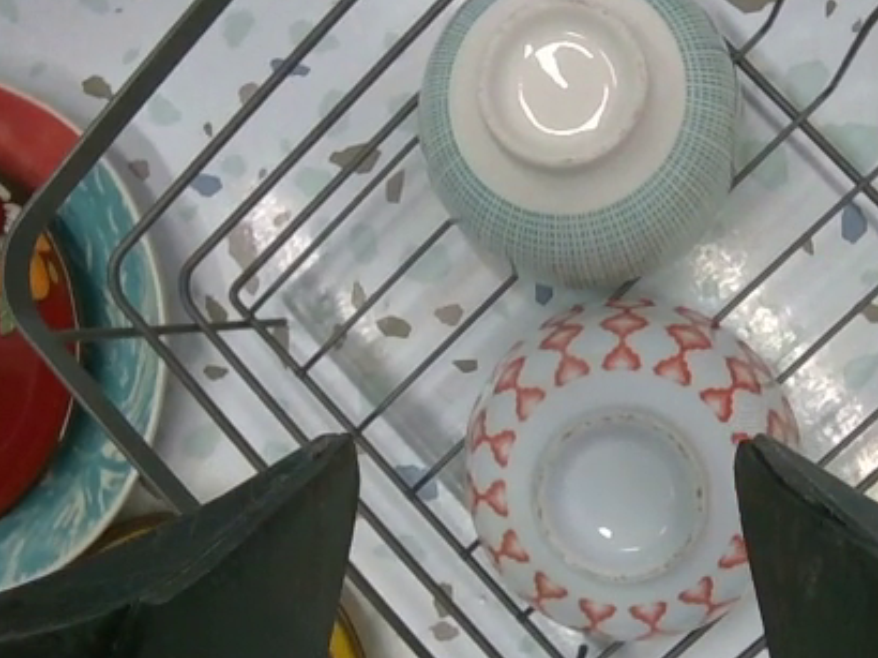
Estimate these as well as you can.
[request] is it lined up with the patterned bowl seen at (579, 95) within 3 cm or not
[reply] Yes.
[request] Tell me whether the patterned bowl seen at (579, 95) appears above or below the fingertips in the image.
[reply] Above.
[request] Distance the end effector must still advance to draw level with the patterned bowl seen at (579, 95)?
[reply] 13 cm.
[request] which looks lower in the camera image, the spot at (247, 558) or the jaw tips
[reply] The spot at (247, 558).
